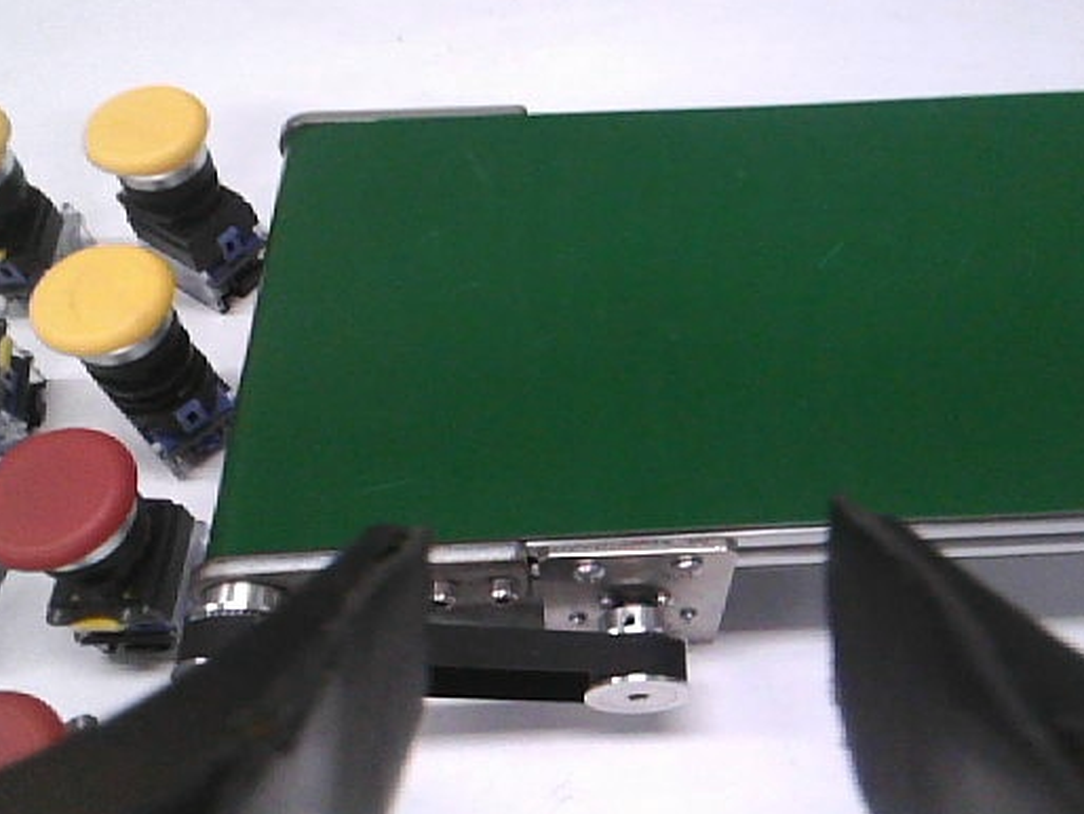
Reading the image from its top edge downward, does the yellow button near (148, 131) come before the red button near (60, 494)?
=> yes
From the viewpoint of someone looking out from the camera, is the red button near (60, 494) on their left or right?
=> left
